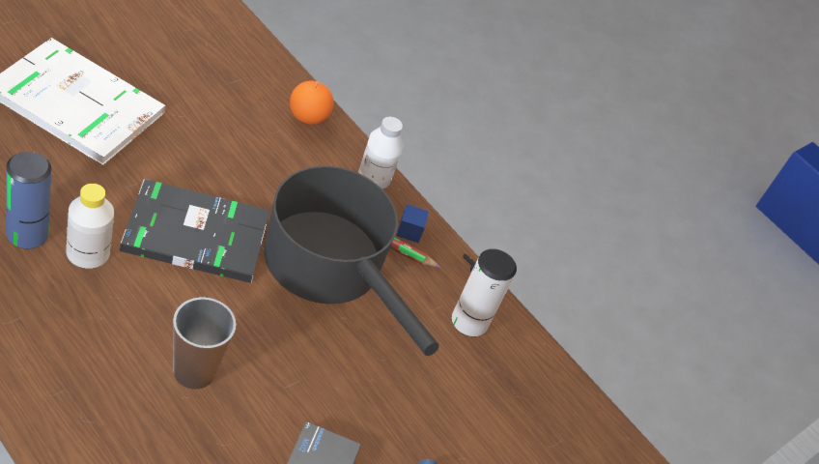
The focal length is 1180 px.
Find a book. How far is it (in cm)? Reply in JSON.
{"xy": [77, 101], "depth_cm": 169.6}
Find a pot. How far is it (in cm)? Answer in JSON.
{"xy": [341, 231], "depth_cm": 167.9}
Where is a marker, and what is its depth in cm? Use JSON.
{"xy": [412, 253], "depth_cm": 167.1}
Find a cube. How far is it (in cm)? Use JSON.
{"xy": [412, 223], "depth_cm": 168.2}
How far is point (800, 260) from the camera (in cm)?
321.9
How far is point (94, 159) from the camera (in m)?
1.654
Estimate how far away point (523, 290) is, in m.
2.889
